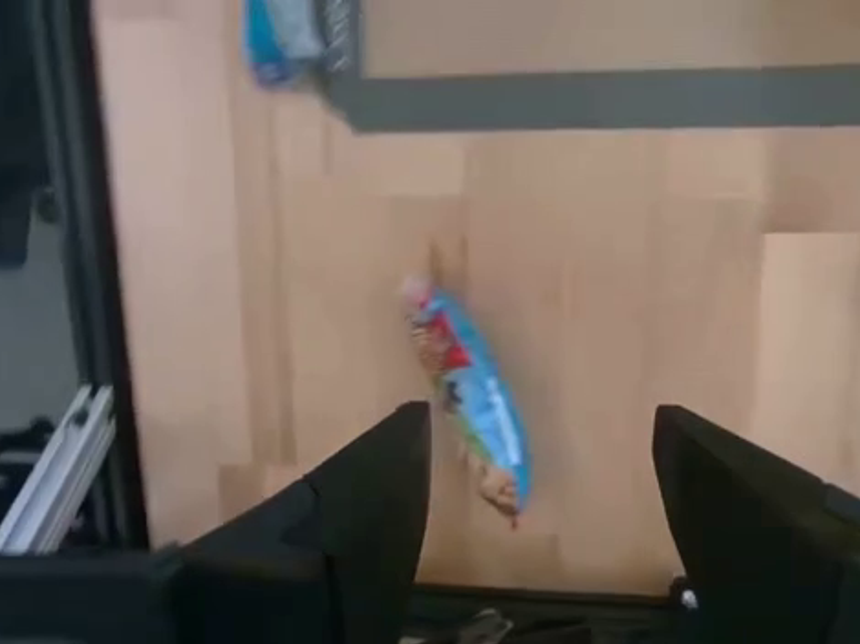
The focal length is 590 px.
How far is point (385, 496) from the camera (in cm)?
7.2
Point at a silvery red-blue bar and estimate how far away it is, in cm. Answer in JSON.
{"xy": [469, 397], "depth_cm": 30.8}
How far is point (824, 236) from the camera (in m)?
0.294
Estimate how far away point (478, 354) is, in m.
0.307
